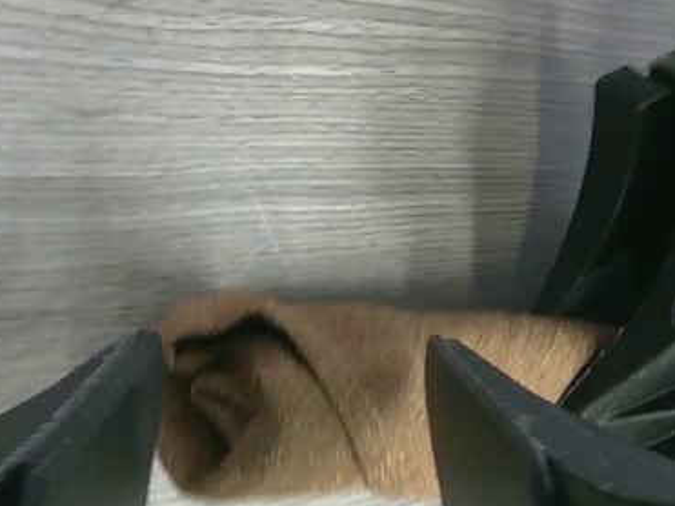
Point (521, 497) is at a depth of 87 millimeters.
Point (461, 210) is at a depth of 229 millimeters.
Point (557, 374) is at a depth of 204 millimeters.
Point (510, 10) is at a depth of 232 millimeters.
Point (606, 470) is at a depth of 79 millimeters.
